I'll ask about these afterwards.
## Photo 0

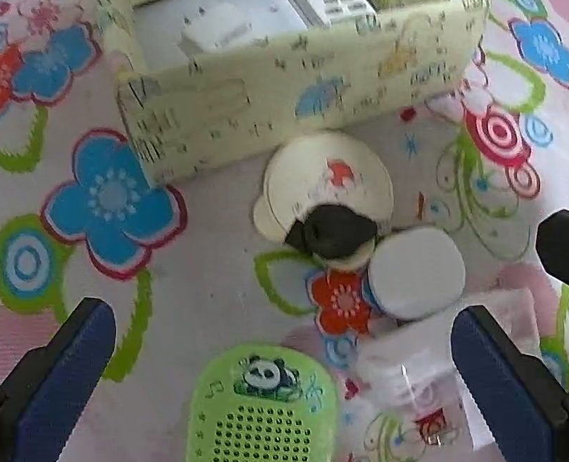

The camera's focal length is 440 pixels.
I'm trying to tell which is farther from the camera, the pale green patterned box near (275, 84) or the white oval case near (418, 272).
the white oval case
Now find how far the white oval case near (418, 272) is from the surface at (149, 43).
22.2 centimetres
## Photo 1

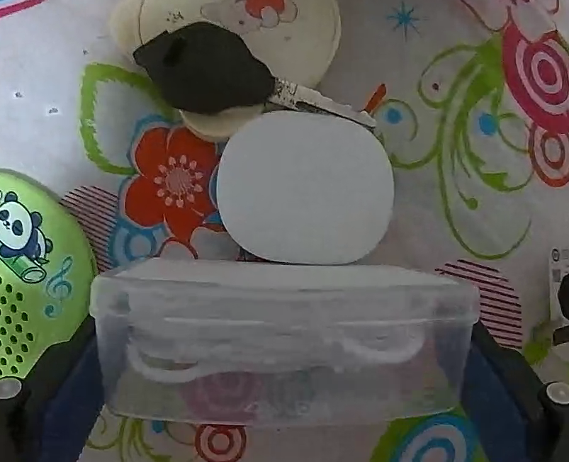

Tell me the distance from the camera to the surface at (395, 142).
15.0 centimetres
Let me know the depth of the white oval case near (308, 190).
12.9 centimetres
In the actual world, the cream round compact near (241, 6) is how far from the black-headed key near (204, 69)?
3.1 centimetres
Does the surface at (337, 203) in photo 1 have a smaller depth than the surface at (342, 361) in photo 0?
yes
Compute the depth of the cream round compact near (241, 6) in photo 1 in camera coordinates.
13.7 centimetres
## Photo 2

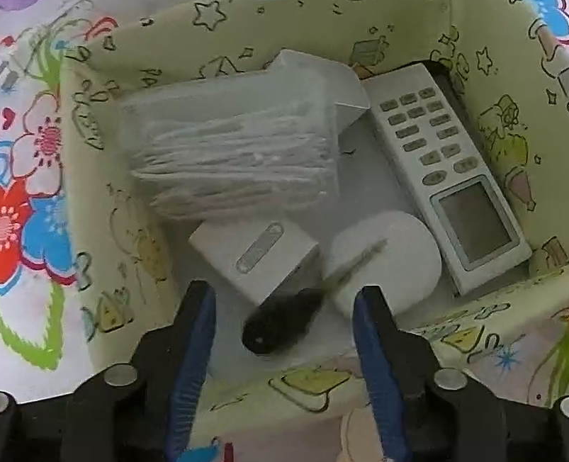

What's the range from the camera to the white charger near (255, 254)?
18.6 centimetres
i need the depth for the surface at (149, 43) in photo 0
26.2 centimetres
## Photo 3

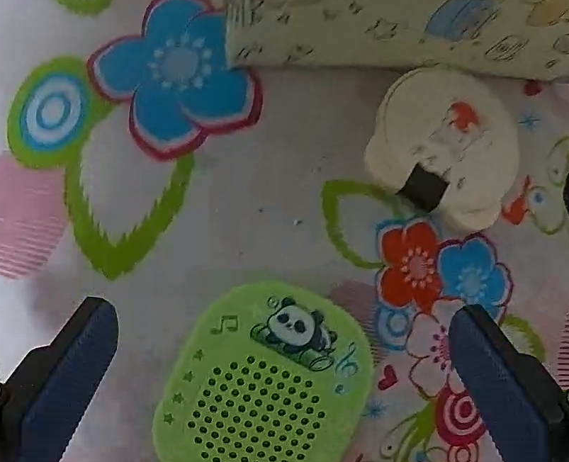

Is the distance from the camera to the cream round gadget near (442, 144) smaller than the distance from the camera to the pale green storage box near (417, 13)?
no
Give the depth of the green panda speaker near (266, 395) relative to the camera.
15.5 centimetres
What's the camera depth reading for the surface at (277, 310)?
16.3 centimetres
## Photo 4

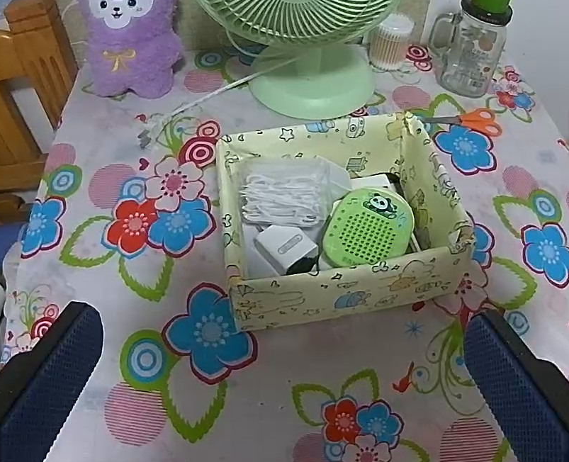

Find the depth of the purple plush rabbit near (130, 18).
46.5 centimetres
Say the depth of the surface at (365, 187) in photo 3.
18.6 centimetres
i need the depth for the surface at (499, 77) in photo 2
17.5 centimetres
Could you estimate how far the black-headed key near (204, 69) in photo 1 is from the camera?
12.8 centimetres
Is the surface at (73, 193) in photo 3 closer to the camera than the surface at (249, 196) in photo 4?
yes
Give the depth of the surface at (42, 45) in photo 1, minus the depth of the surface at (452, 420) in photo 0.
-7.8 centimetres
